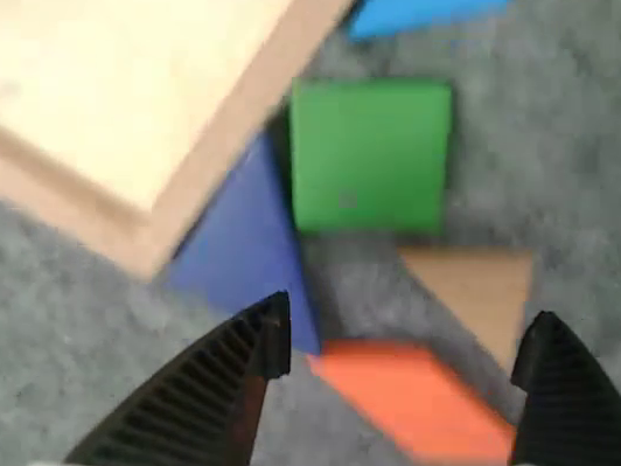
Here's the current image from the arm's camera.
How much distance separates the camera from the dark blue triangle at (244, 245)? Answer in cm.
=> Roughly 13.2 centimetres from the viewpoint.
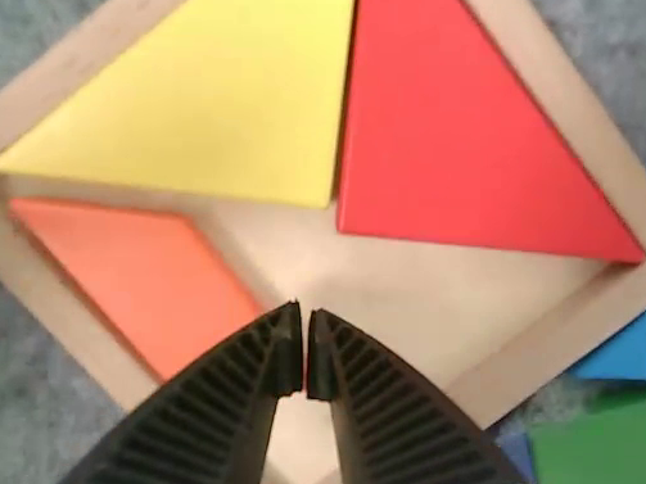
How much distance separates the camera from the surface at (132, 227)? Answer in cm.
=> Roughly 12.4 centimetres from the viewpoint.
